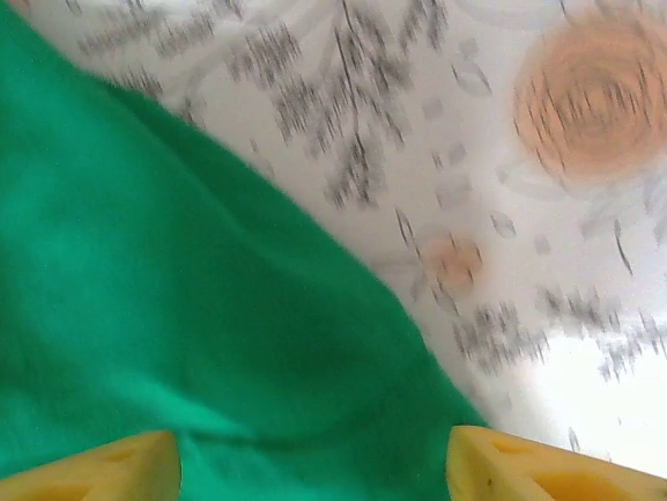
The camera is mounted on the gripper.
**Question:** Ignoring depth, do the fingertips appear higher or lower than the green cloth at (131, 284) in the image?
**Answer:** Lower.

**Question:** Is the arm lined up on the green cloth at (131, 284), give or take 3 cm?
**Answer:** no

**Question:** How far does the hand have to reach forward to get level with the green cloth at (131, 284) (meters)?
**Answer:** Roughly 0.031 m.

